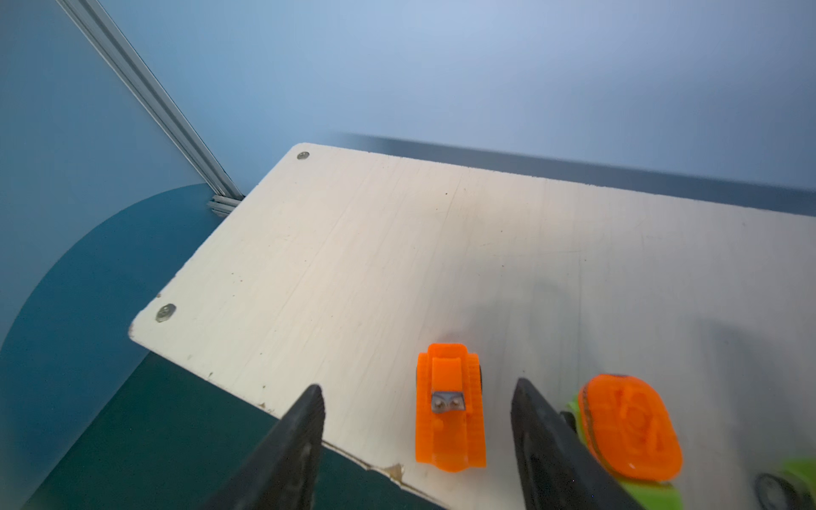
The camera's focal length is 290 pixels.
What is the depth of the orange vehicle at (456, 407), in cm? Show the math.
Real span ~ 2.6 cm
Edge pixels: (417, 407), (482, 407)
Span in pixels = 482 - 417 = 65 px
Depth = focal length * real span / span in pixels = 290 * 2.6 / 65 = 11.6 cm
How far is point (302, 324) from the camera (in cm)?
16.6
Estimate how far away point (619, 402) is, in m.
0.099
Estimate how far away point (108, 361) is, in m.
0.516
